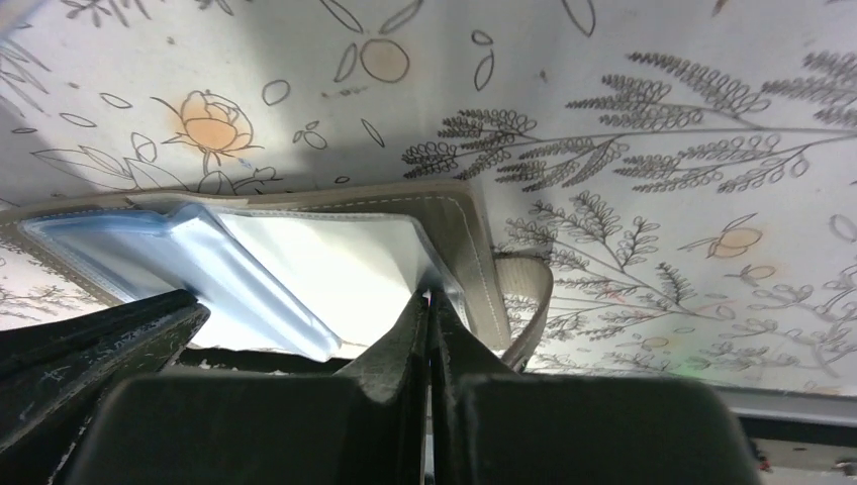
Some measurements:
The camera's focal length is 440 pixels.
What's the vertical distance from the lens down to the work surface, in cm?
7
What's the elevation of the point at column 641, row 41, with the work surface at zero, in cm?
0
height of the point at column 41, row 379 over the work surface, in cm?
5
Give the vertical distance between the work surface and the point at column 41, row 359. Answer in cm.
5
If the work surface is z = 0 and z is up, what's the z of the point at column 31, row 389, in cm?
5
